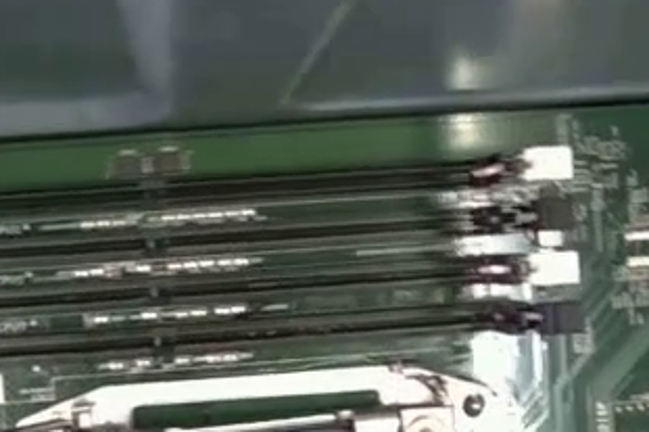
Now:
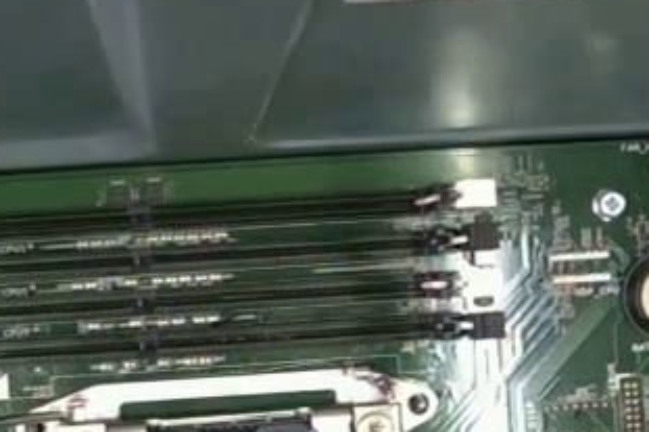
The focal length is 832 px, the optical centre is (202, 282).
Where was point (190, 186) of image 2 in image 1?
[212, 156]
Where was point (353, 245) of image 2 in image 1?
[402, 223]
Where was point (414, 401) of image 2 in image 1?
[469, 402]
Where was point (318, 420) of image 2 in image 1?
[361, 425]
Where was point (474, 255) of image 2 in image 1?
[544, 235]
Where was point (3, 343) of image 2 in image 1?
out of view
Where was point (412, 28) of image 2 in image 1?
out of view
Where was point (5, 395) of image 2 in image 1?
out of view
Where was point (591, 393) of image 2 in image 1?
out of view
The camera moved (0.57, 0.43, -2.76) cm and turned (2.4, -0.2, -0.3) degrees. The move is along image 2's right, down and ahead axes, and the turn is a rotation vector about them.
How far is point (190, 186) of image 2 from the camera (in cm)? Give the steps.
In image 1: (212, 156)
Lens distortion: small
Corrected for the turn = (212, 156) rotated by (-2.4, 0.2, 0.3) degrees = (215, 192)
Disparity in x = 215 - 190 = 25 px
Pixels from centre = 215 - 202 = 13 px
Depth = (focal length · move right - pixels from centre · move ahead) / disparity = (832 · 0.57 - 13 · (-2.76)) / 25 = (474.24 - (-35.88)) / 25 = 510.12 / 25 = 20.4 cm
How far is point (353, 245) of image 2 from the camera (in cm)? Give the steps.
In image 1: (402, 223)
Lens distortion: small
Corrected for the turn = (402, 223) rotated by (-2.4, 0.2, 0.3) degrees = (405, 259)
Disparity in x = 405 - 353 = 52 px
Pixels from centre = 405 - 202 = 203 px
Depth = (focal length · move right - pixels from centre · move ahead) / disparity = (832 · 0.57 - 203 · (-2.76)) / 52 = (474.24 - (-560.28)) / 52 = 1034.52 / 52 = 19.9 cm
